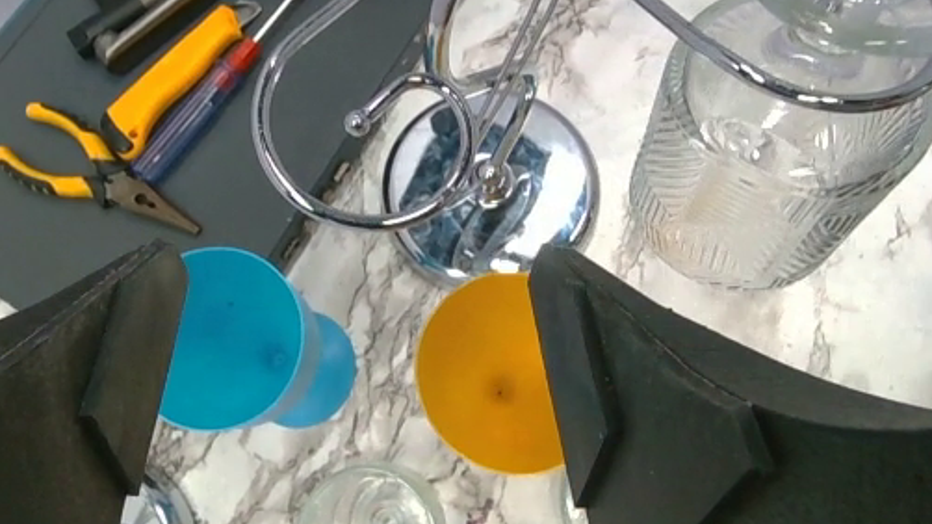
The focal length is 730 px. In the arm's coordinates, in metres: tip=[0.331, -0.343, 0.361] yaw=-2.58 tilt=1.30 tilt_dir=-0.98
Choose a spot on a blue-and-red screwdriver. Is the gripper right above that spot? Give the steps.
Blue-and-red screwdriver: pixel (194, 116)
Going straight down, the gripper lands at: (422, 384)
Error right in the picture ≈ -0.157 m
Error up in the picture ≈ 0.192 m
Picture right, in the arm's axes = (cos(yaw), sin(yaw)) = (cos(-2.58), sin(-2.58)) = (-0.846, -0.533)
Picture up, in the arm's axes = (-sin(yaw), cos(yaw)) = (0.533, -0.846)
Move = error right × picture right + error up × picture up = -0.157 × (-0.846, -0.533) + 0.192 × (0.533, -0.846) = (0.235, -0.079) m
New position = tip + move = (0.331, -0.343) + (0.235, -0.079) = (0.566, -0.422) m
Length of the move = √(0.235² + (-0.079)²) = 0.248 m
Lined up (within 0.02 m)? 0.248 ≥ 0.02, so no
